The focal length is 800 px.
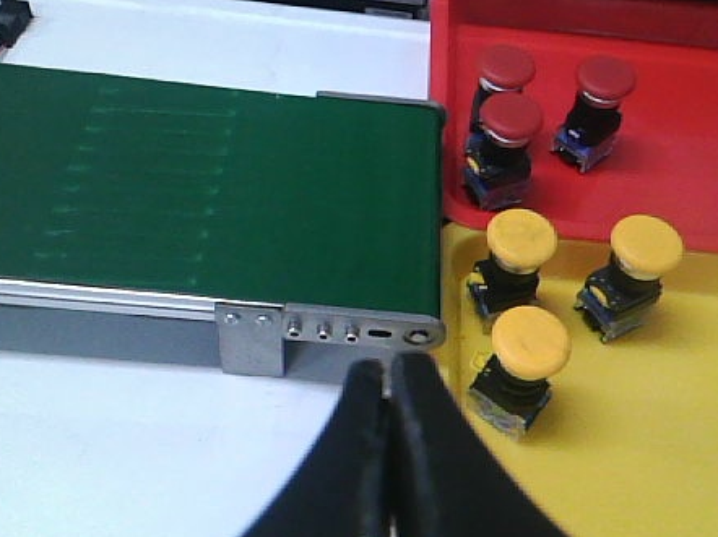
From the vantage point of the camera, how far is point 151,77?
0.579 m

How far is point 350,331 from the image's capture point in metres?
0.401

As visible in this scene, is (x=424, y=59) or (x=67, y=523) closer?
(x=67, y=523)

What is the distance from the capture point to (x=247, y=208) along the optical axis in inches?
16.78

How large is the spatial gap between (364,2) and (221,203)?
28.9 cm

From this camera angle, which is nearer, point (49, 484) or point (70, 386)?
point (49, 484)

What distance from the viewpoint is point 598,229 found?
483 millimetres

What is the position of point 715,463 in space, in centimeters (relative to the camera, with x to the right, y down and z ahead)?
(19.0, 10.3, 43.2)

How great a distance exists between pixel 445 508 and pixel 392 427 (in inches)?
0.68

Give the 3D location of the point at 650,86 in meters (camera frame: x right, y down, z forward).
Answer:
(0.225, -0.140, 0.603)

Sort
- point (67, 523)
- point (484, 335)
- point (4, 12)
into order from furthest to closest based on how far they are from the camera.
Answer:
point (4, 12)
point (484, 335)
point (67, 523)

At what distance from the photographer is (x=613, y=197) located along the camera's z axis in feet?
1.764

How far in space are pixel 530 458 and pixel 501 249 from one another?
11.1 cm

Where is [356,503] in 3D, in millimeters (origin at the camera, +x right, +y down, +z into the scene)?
(0, 22, 78)

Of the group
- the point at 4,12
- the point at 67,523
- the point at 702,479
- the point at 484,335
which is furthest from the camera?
the point at 4,12

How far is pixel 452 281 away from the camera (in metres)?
0.473

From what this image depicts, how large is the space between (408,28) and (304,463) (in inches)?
22.98

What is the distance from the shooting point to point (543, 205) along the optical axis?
1.740ft

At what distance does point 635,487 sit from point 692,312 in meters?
0.124

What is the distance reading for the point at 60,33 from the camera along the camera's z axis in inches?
23.53

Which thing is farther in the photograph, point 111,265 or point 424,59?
point 424,59

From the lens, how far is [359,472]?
0.275ft

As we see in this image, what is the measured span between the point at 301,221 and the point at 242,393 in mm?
99
